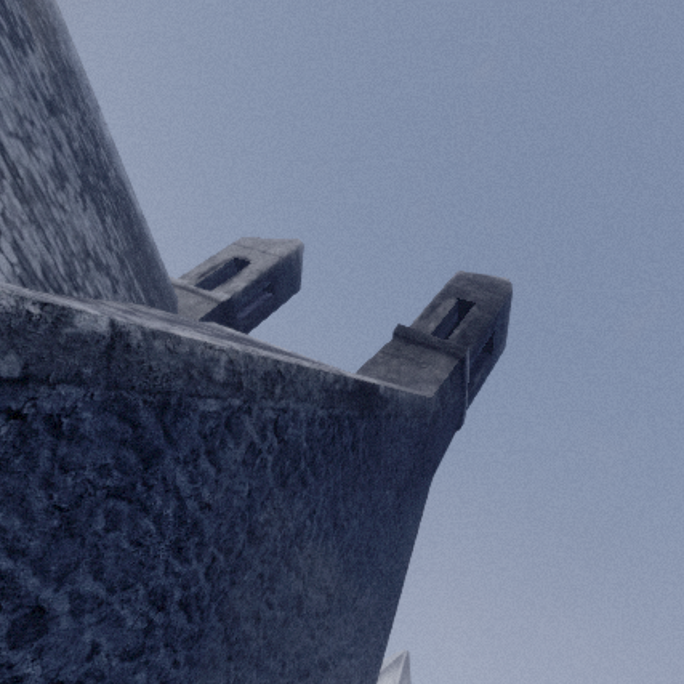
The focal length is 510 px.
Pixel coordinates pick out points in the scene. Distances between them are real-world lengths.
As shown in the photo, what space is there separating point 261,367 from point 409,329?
5.52 m

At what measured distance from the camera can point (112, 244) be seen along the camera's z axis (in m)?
7.80

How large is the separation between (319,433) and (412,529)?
181 inches

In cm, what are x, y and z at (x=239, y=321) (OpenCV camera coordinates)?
(-229, -44, 1225)

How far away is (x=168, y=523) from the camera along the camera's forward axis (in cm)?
322

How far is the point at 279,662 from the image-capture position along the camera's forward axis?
18.2 feet

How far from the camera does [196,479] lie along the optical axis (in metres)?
3.30

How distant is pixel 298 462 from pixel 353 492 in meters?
1.60

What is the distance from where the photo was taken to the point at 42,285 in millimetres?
5241

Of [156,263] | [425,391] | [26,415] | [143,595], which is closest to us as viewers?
[26,415]

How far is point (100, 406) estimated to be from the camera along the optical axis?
252 centimetres

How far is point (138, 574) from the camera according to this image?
3137 mm

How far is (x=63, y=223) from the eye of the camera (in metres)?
6.16

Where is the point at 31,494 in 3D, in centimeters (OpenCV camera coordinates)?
(-133, 67, 237)

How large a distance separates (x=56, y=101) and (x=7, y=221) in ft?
10.0

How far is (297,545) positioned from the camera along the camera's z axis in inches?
194

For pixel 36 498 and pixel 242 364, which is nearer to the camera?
pixel 36 498

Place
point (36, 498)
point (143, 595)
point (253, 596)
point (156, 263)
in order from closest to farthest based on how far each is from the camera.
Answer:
1. point (36, 498)
2. point (143, 595)
3. point (253, 596)
4. point (156, 263)

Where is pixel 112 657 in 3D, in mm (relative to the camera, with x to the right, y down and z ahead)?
(-1355, 1907, 3189)

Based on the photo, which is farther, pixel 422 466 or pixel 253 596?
pixel 422 466

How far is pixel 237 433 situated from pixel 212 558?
100 centimetres

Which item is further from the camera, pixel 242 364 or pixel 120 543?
pixel 242 364

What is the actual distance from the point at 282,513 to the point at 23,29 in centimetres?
641
